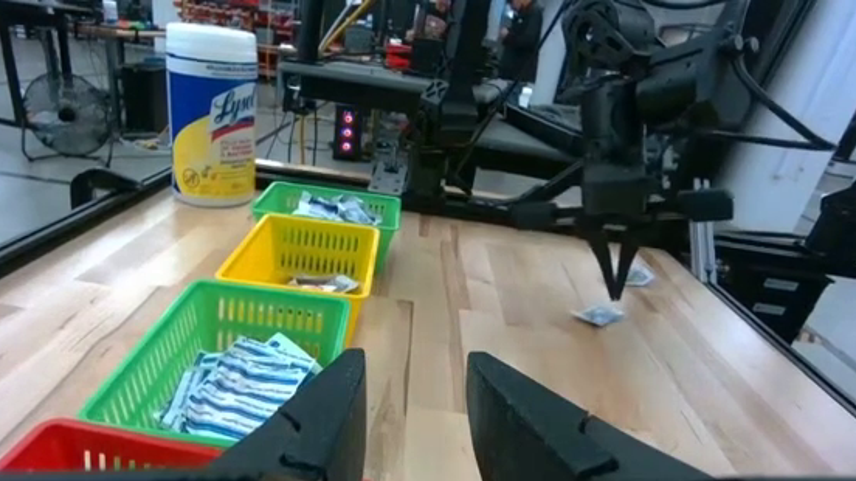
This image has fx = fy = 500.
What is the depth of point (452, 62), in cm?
62.6
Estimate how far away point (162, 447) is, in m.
0.223
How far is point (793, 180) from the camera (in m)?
2.798
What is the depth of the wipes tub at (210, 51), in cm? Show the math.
Real size ≈ 10.4 cm
Edges: (169, 114), (255, 114)
Size in the image = 255 - 169 = 86 px
Distance from the camera = focal length · real size / size in the image = 500 · 10.4 / 86 = 60.5 cm
